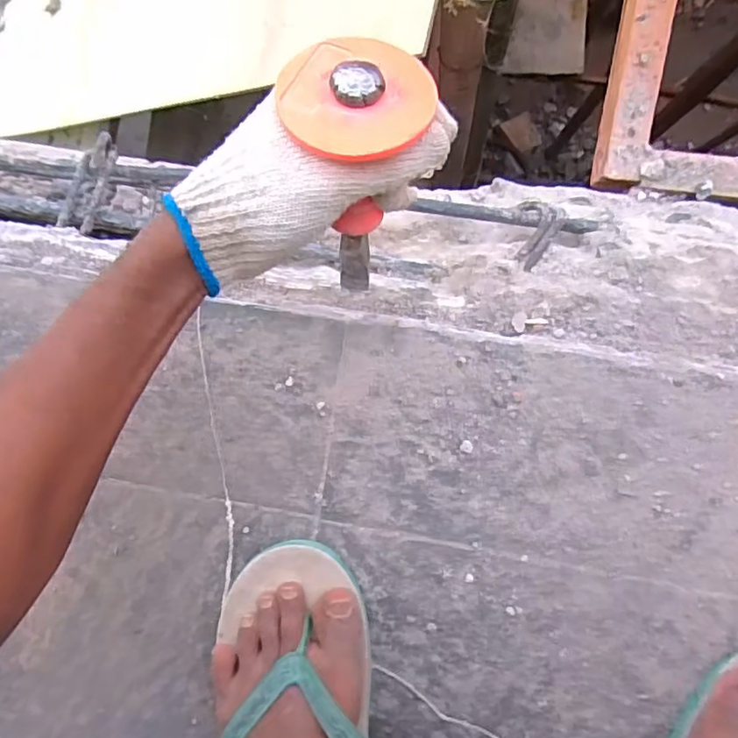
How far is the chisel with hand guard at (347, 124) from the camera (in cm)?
36.5
